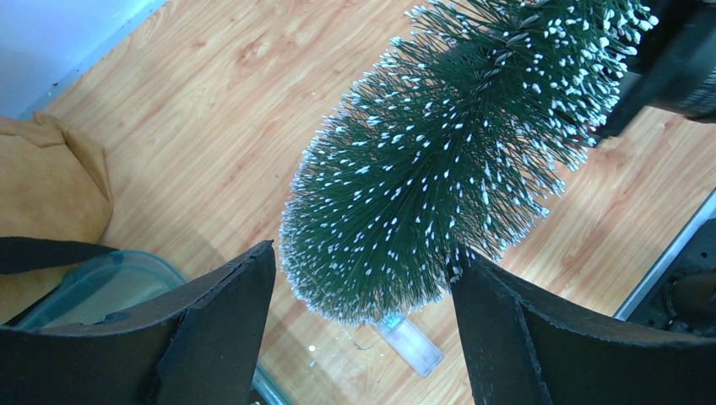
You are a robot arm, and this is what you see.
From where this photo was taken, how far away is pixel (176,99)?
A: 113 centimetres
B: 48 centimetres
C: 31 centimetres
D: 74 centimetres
B
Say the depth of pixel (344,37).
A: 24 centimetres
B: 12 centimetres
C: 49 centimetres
C
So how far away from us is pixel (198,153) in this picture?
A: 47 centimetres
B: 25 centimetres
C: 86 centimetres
A
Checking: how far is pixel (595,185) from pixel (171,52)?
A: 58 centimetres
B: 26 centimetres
A
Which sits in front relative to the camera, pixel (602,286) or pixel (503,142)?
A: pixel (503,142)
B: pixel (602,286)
A
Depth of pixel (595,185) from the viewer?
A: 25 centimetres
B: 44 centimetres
B
